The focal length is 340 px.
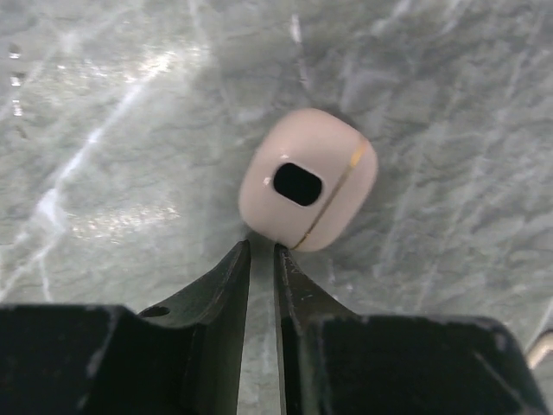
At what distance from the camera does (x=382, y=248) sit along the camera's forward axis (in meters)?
0.162

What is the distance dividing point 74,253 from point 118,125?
6.1 centimetres

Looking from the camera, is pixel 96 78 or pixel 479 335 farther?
pixel 96 78

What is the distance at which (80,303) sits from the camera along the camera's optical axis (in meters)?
0.156

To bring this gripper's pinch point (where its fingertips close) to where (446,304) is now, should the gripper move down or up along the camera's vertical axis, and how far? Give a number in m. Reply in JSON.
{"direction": "down", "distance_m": 0.033}

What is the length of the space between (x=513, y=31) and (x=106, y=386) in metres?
0.175

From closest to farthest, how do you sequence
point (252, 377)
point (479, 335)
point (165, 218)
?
point (479, 335) < point (165, 218) < point (252, 377)

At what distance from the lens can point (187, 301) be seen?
8.3cm

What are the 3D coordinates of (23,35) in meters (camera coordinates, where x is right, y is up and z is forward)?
(-0.089, 0.061, 0.118)

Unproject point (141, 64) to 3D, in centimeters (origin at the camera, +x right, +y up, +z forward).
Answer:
(-5.0, 5.4, 12.5)

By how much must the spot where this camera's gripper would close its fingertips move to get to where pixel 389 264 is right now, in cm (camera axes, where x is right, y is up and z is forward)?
(6.2, -0.9, 1.7)

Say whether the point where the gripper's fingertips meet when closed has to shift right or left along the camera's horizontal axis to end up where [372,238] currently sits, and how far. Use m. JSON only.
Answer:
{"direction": "right", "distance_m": 0.052}

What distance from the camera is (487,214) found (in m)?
0.162

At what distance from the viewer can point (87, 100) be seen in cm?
12.7

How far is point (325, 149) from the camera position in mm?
119

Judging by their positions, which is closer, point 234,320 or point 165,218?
point 234,320

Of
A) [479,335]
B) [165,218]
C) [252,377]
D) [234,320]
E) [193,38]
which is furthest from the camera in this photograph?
[252,377]

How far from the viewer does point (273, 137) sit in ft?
0.404

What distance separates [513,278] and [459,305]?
3.1cm

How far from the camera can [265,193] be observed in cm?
12.6

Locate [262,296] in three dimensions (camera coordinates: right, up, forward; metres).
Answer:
(-0.006, -0.043, 0.165)

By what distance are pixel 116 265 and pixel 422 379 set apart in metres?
0.148

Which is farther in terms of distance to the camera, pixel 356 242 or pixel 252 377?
pixel 252 377

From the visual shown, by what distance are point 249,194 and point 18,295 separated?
0.118 meters

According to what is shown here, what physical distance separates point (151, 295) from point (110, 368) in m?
0.134

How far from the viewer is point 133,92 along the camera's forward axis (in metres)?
0.128

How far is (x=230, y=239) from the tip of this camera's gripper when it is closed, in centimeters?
1.6
